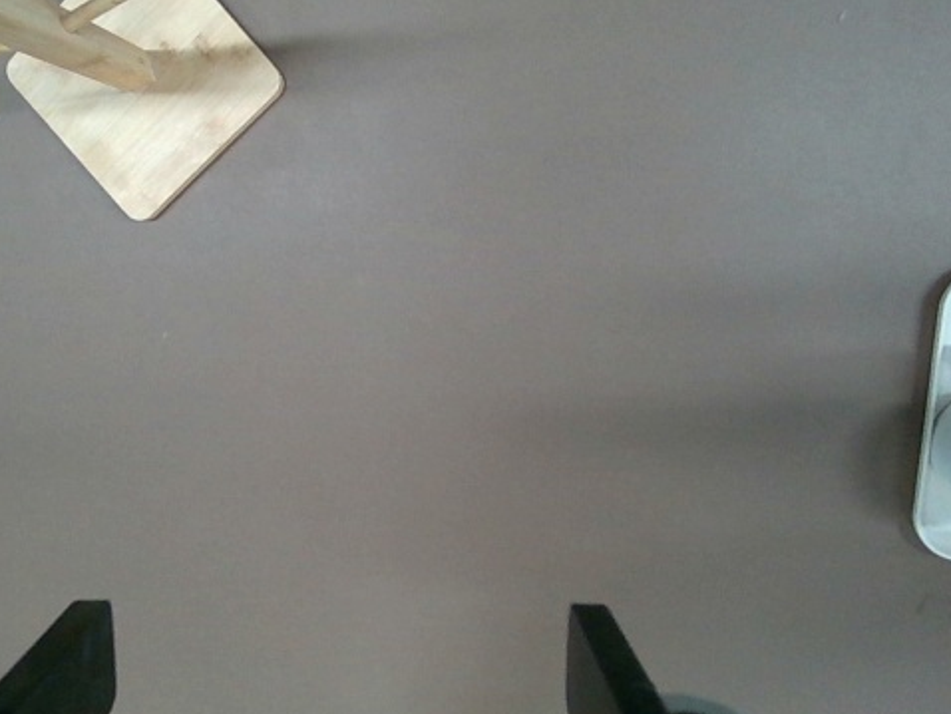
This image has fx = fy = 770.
Lateral shift needed to align the end effector with the wooden rack at (44, 36) (cm)? Roughly is fine. Use signs: + is right.
Answer:
-18
What is the projected distance from the fingertips to the wooden rack at (44, 36) along the approach direction (cm)? Roughly is fine.
Answer:
29
In the wrist cam view, is the wooden rack at (44, 36) up or down from where the gripper points, and by how much (cm)? Roughly is fine. Count down as positive.
Answer:
-22
